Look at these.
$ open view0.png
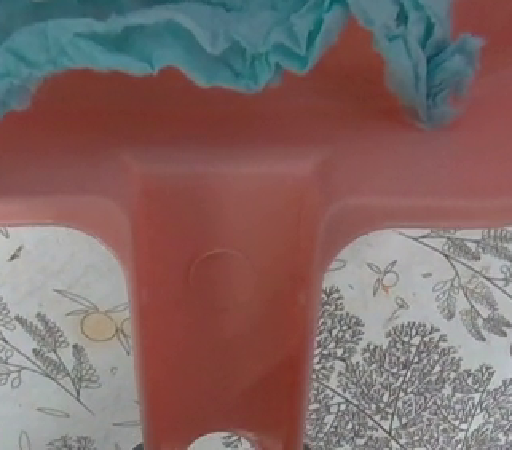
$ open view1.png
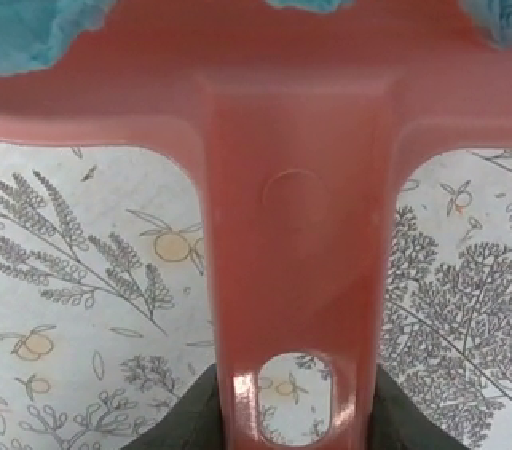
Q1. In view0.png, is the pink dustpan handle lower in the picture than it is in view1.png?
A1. yes

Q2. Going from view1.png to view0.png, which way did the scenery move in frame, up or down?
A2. down

